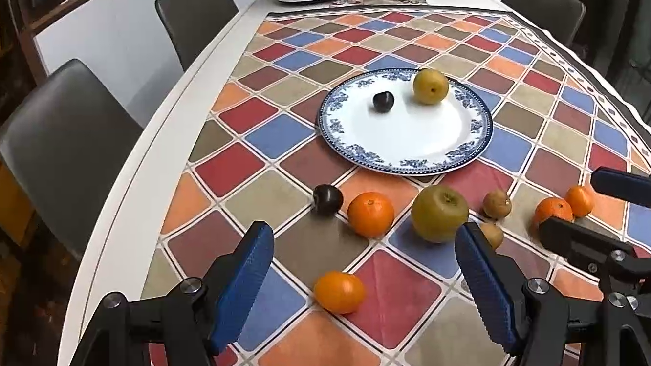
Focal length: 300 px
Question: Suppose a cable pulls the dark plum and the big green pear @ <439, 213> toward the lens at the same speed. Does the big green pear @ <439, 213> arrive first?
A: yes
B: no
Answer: A

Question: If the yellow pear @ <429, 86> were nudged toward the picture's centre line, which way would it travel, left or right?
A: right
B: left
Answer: B

